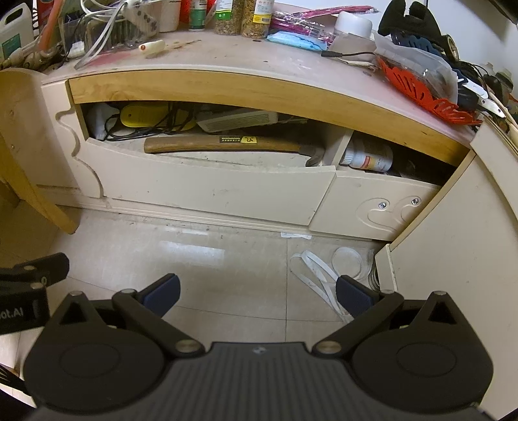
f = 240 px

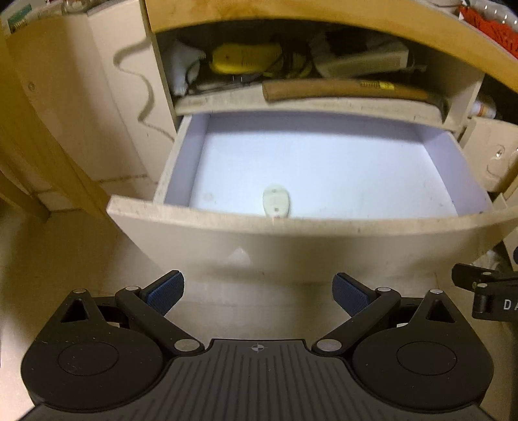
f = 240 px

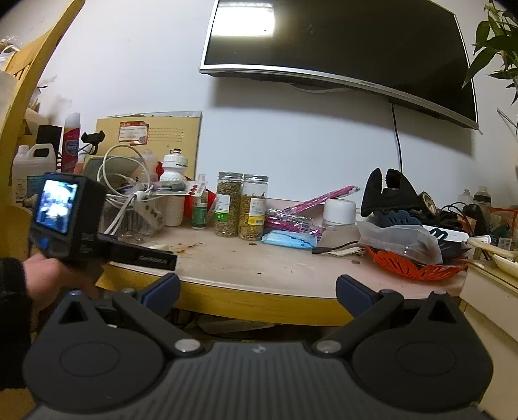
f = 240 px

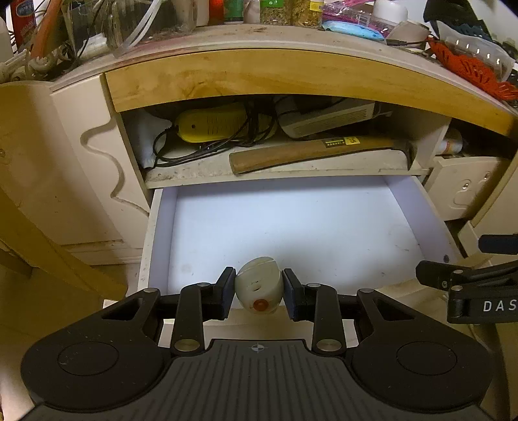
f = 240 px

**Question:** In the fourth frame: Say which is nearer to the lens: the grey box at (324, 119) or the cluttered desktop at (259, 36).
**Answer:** The cluttered desktop.

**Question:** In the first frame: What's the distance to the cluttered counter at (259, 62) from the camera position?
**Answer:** 27.9 cm.

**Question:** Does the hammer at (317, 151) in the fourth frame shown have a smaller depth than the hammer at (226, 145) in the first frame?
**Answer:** Yes.

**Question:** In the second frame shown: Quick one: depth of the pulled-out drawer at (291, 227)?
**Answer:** 18.1 cm.

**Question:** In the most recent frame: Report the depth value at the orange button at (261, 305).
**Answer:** 12.8 cm.

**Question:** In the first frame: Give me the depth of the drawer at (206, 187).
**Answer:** 42.6 cm.

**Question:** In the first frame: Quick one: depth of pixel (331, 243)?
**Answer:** 55.8 cm.

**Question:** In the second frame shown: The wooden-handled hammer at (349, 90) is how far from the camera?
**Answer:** 27.7 cm.

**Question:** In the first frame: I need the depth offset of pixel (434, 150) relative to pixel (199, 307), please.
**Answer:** -12.0 cm.

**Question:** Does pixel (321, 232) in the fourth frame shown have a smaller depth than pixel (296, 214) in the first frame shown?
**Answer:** Yes.

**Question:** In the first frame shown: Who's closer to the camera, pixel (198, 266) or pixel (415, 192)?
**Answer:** Pixel (415, 192).

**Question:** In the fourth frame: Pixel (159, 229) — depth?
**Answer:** 29.6 cm.

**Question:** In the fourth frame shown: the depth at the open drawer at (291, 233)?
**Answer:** 36.2 cm.

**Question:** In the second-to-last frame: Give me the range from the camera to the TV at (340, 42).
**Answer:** 52.2 cm.

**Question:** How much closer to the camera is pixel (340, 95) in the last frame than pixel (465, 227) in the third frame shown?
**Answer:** 15.8 cm.

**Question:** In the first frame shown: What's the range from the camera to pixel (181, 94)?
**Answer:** 28.4 cm.

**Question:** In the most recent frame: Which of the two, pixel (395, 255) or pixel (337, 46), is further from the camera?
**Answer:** Pixel (395, 255).

